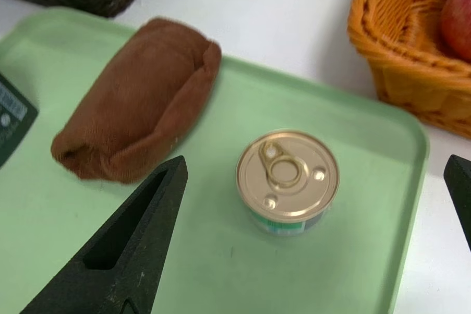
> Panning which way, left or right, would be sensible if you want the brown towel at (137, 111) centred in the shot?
Left
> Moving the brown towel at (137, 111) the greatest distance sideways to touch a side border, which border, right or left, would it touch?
Right
